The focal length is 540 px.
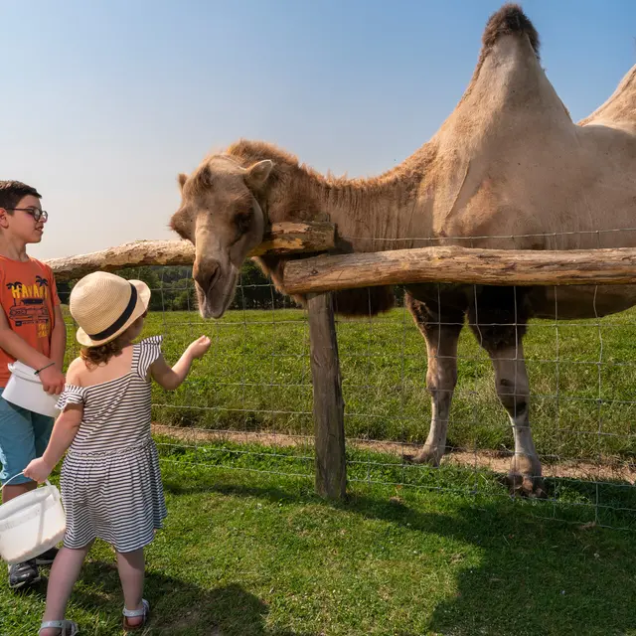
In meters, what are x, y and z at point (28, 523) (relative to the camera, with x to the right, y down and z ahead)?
(-1.34, 0.95, 2.50)

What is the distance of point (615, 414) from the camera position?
521 cm

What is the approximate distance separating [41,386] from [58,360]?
0.35 metres

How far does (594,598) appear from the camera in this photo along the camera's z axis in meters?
2.79

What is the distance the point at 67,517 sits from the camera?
256cm

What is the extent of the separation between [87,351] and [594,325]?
10.5 ft

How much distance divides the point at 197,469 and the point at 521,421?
2.71 metres

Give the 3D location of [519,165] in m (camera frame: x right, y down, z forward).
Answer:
(1.59, -1.21, 4.28)

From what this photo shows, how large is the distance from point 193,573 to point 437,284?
2692mm

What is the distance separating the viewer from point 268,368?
7688 mm

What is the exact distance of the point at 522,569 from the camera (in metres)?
3.06

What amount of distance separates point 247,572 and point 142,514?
88 cm

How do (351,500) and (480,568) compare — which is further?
(351,500)

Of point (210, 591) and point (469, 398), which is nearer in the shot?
point (210, 591)

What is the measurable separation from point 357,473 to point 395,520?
0.85 meters

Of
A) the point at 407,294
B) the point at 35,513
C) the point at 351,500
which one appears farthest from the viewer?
the point at 407,294

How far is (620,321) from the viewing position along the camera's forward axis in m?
10.6

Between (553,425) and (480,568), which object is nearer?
(480,568)

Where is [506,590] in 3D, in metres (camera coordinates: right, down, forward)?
(1.00, 1.45, 2.87)

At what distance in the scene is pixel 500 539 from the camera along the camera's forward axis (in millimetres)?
3391

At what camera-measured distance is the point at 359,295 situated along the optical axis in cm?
468

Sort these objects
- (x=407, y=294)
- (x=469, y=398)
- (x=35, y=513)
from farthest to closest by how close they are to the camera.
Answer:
(x=469, y=398), (x=407, y=294), (x=35, y=513)

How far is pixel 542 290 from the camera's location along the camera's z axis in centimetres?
422
